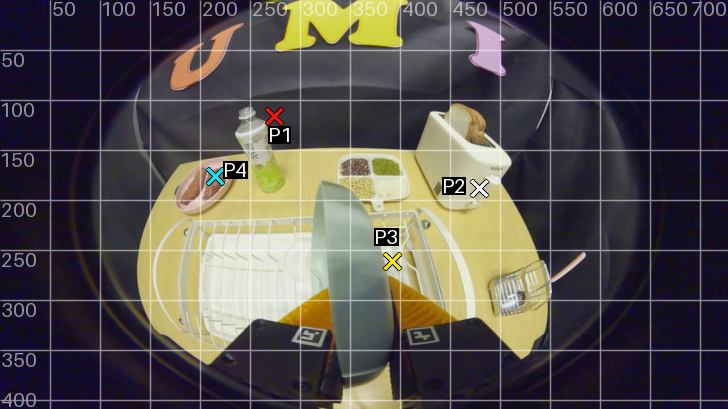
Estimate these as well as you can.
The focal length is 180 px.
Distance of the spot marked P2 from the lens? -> That's 32.7cm.
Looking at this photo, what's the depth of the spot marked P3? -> Depth: 30.6cm.
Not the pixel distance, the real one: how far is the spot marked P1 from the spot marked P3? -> It comes to 54.9cm.
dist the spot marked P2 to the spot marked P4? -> The distance is about 67.8cm.
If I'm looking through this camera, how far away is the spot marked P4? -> Roughly 38.0cm.
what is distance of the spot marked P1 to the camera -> Looks like 42.9cm.
